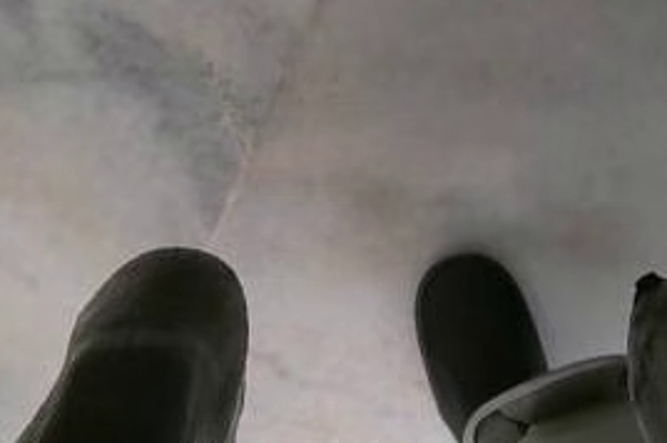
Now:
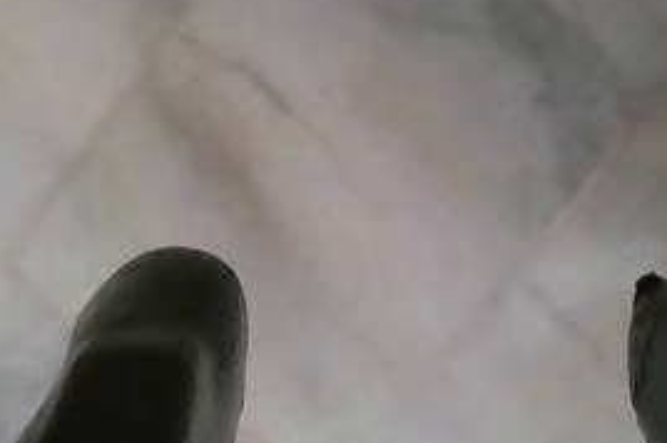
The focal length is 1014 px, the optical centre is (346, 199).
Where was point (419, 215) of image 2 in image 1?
[73, 274]
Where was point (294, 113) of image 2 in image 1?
out of view
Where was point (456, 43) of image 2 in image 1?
[64, 91]
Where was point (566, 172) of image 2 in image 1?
[206, 196]
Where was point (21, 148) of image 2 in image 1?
out of view
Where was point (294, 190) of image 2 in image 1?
out of view
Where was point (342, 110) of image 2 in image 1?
out of view
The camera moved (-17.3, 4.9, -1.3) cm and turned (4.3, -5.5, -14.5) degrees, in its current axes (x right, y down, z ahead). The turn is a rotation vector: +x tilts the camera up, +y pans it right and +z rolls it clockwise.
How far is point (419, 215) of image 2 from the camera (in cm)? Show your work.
Match in image 1: (73, 274)
Lens distortion: small
Without the rotation = (73, 274) rotated by (-4.3, 5.5, 14.5) degrees = (154, 290)
Disparity in x = 154 - 419 = -265 px
Pixels from centre = 154 - 346 = -192 px
Depth = (focal length * move right - pixels from centre * move ahead) / disparity = (1014 * (-17.3) - (-192) * (-1.3)) / (-265) = (-17542.2 - 249.6) / (-265) = -17791.8 / (-265) = 67.1 cm
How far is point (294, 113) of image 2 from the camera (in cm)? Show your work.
Match in image 1: out of view, so can't triangulate
Depth by eye ~ 68.4 cm
